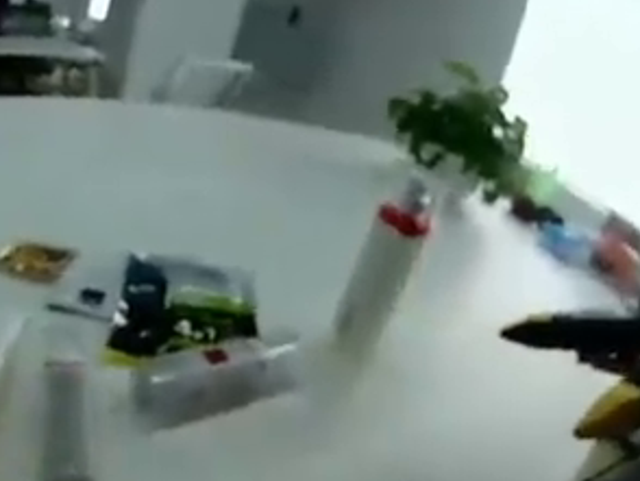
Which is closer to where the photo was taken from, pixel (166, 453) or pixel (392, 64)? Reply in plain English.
Pixel (166, 453) is nearer the lens.
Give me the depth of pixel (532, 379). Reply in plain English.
The camera is 49 centimetres from pixel (532, 379).
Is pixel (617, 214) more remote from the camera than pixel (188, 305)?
yes
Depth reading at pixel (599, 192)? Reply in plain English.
Somewhere near 216 centimetres.
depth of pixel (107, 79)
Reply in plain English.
Approximately 275 centimetres.
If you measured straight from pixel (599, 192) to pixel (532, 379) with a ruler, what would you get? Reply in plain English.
Somewhere around 214 centimetres.
